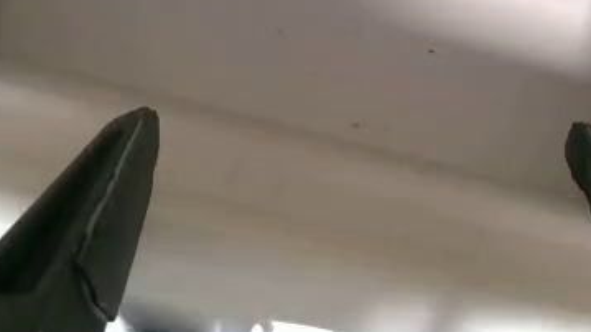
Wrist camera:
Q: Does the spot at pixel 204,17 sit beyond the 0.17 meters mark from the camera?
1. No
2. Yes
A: 2
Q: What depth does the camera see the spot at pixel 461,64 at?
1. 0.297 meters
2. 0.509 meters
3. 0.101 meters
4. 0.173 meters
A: 1
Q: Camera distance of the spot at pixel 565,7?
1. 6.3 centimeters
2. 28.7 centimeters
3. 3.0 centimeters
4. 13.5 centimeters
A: 2
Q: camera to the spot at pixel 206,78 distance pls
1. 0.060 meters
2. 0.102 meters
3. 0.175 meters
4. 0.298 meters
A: 4
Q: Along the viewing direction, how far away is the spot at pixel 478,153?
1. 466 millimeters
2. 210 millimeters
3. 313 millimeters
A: 3
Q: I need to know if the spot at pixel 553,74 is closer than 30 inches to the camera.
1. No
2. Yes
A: 2
